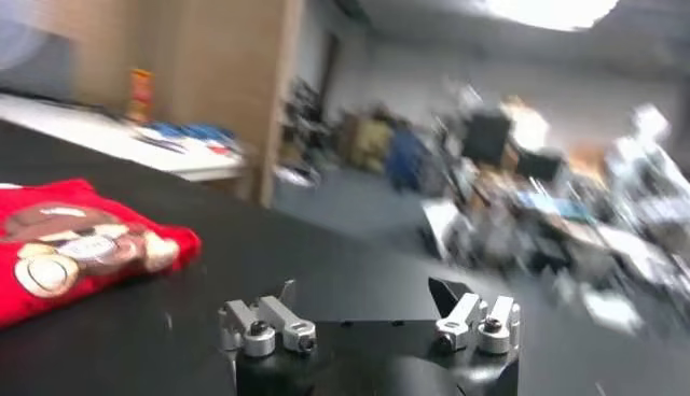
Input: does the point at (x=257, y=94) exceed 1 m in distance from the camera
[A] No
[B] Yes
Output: [B] Yes
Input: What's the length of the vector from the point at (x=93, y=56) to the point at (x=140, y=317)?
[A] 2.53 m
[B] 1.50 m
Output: [B] 1.50 m
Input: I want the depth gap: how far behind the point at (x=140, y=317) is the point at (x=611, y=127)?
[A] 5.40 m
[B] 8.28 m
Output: [A] 5.40 m
